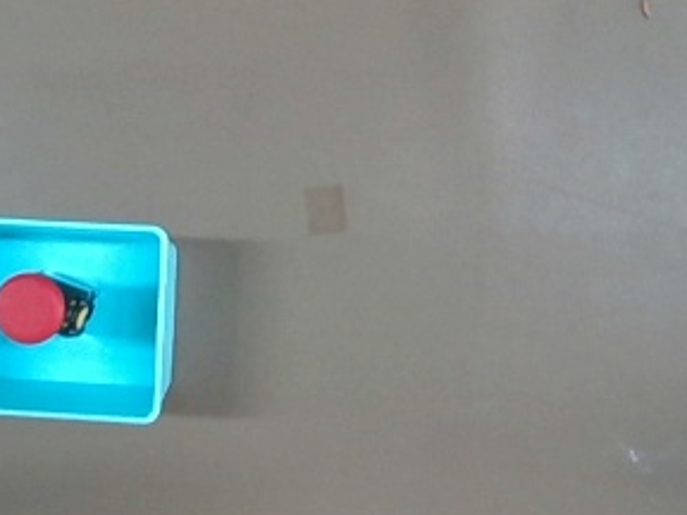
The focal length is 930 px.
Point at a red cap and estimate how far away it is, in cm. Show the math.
Position in the image: (27, 301)
Edges: (29, 272), (29, 342)
Size in the image = 342 − 272 = 70 px
Actual size ≈ 3.7 cm
Distance from the camera = focal length × actual size ÷ size in the image = 930 × 3.7 ÷ 70 = 49.2 cm
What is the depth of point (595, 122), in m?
0.564
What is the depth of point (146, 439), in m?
0.576
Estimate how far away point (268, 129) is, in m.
0.566
